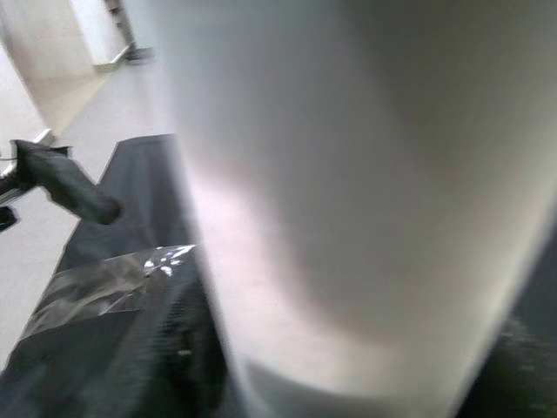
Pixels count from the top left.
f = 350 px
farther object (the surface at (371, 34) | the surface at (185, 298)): surface at (185, 298)
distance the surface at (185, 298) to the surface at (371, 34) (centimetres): 5.2
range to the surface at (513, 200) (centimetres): 4.8
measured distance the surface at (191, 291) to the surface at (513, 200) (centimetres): 5.4
